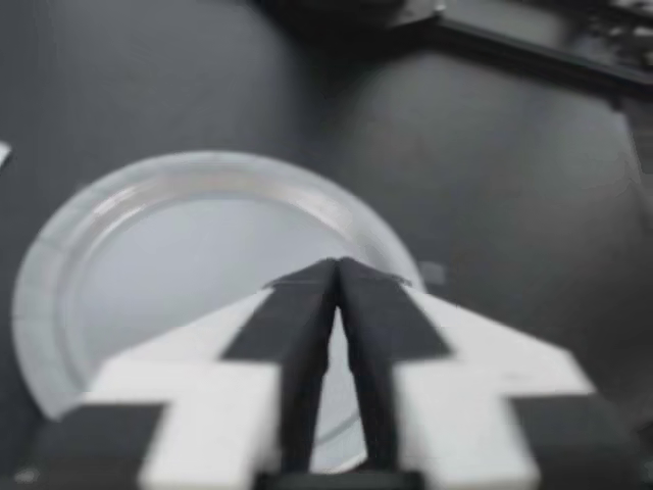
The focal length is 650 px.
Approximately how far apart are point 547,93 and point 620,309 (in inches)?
10.75

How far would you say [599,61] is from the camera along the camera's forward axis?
73.8cm

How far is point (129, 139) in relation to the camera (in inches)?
19.68

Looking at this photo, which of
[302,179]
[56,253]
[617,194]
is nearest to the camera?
[56,253]

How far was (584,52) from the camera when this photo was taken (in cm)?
76.4

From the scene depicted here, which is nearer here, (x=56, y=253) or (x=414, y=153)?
(x=56, y=253)

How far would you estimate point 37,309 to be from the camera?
1.263 feet

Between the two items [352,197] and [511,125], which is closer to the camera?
[352,197]

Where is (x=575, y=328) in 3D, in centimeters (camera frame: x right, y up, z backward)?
(17.1, -6.5, -48.5)

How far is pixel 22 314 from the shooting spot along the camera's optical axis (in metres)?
0.381

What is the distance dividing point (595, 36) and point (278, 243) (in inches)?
21.63

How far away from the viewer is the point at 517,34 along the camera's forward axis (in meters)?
0.755

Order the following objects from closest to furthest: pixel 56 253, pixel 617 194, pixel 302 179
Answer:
1. pixel 56 253
2. pixel 302 179
3. pixel 617 194

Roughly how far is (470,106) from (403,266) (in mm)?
239

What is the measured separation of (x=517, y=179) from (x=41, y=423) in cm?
42.1

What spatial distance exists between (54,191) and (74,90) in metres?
0.112

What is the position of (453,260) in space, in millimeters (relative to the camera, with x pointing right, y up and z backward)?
(82, -15, -499)

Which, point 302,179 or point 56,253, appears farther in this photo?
point 302,179

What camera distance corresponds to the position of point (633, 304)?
1.688ft

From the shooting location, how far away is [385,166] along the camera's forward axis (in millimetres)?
549

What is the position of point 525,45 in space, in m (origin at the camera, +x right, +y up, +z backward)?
(0.197, 0.216, -0.715)

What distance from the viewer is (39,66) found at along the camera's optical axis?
528mm

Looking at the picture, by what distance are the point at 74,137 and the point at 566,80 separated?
0.506m
